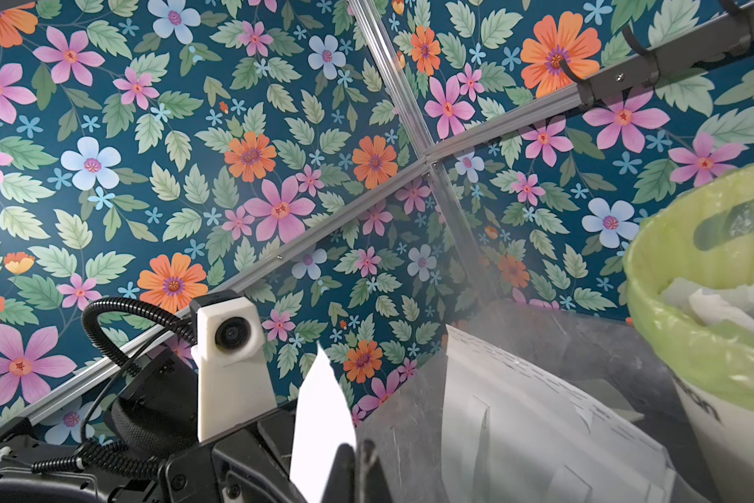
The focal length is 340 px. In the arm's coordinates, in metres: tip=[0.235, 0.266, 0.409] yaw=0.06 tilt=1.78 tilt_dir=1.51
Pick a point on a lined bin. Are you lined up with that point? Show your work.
Lined bin: at (715, 349)
Where the gripper would land if it went straight down: (349, 460)
Gap right in the image ≈ 0.164 m
Gap up in the image ≈ 0.083 m
Image right, in the arm's axes = (cos(yaw), sin(yaw)) = (cos(0.06), sin(0.06)) = (0.998, 0.060)
Image up, in the arm's axes = (-sin(yaw), cos(yaw)) = (-0.060, 0.998)
Move = gap right * image right + gap up * image up = 0.164 * (0.998, 0.060) + 0.083 * (-0.060, 0.998) = (0.159, 0.093) m
New position = tip + move = (0.235, 0.266) + (0.159, 0.093) = (0.394, 0.359) m
Length of the move = sqrt(0.159^2 + 0.093^2) = 0.184 m
Lined up (within 0.02 m)? 0.184 >= 0.02, so no
